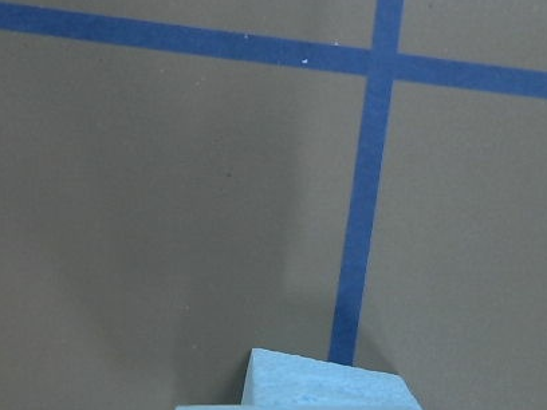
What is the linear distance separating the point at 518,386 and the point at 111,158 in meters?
0.180

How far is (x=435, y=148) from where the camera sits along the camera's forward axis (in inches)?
9.36

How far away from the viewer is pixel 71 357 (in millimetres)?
237

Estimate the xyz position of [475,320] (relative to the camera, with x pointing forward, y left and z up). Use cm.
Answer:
(24.3, -7.8, -4.5)

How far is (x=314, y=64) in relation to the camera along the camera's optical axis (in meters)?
0.234

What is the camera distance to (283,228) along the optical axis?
23.7 centimetres

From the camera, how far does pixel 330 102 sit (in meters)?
0.235

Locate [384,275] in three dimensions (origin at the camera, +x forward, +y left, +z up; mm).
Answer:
(240, -42, -27)

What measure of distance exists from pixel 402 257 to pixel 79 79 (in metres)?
0.139

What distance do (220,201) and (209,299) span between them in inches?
1.49

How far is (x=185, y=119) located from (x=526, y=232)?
0.449 ft

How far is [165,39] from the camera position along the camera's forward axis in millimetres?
231

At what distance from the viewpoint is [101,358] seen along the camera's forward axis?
9.36 inches

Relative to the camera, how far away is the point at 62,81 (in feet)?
0.757

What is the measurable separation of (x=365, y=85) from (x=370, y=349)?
0.332 feet

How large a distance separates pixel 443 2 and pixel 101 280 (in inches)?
6.54

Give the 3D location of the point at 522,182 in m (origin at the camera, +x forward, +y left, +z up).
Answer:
(0.240, -0.095, 0.008)

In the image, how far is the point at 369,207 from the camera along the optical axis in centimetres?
23.8
